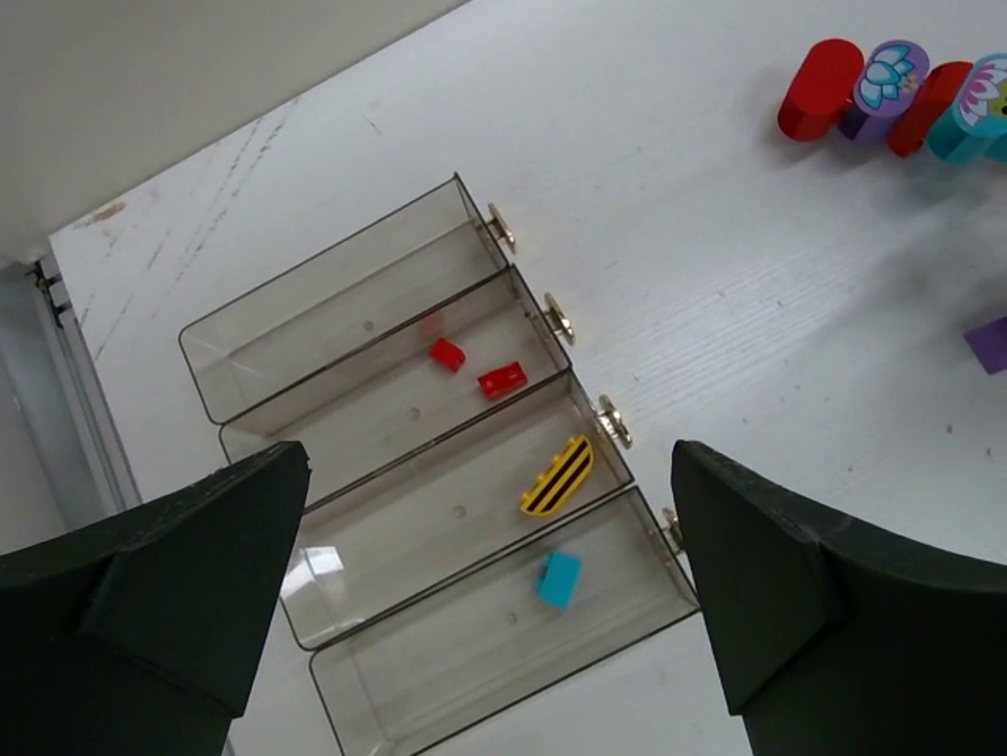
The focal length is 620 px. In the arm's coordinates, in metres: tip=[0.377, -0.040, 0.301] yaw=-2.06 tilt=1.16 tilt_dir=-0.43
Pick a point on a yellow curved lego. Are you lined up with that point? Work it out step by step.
Yellow curved lego: pixel (557, 484)
Where the gripper would land if lowered straight down: (552, 516)
Error right in the picture ≈ 0.004 m
Error up in the picture ≈ 0.020 m
Picture right, in the arm's axes = (cos(yaw), sin(yaw)) = (cos(-2.06), sin(-2.06)) = (-0.470, -0.883)
Picture up, in the arm's axes = (-sin(yaw), cos(yaw)) = (0.883, -0.470)
Move = error right × picture right + error up × picture up = 0.004 × (-0.470, -0.883) + 0.020 × (0.883, -0.470) = (0.016, -0.013) m
New position = tip + move = (0.377, -0.040) + (0.016, -0.013) = (0.393, -0.053) m
Distance to move = √(0.016² + (-0.013)²) = 0.021 m
Lined up (within 0.02 m)? 0.021 ≥ 0.02, so no
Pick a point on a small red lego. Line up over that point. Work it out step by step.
Small red lego: pixel (505, 378)
Where the gripper would land if lowered straight down: (552, 516)
Error right in the picture ≈ -0.032 m
Error up in the picture ≈ 0.096 m
Picture right, in the arm's axes = (cos(yaw), sin(yaw)) = (cos(-2.06), sin(-2.06)) = (-0.470, -0.883)
Picture up, in the arm's axes = (-sin(yaw), cos(yaw)) = (0.883, -0.470)
Move = error right × picture right + error up × picture up = -0.032 × (-0.470, -0.883) + 0.096 × (0.883, -0.470) = (0.100, -0.017) m
New position = tip + move = (0.377, -0.040) + (0.100, -0.017) = (0.477, -0.057) m
Distance to move = √(0.100² + (-0.017)²) = 0.101 m
Lined up already (within 0.02 m)? 0.101 ≥ 0.02, so no
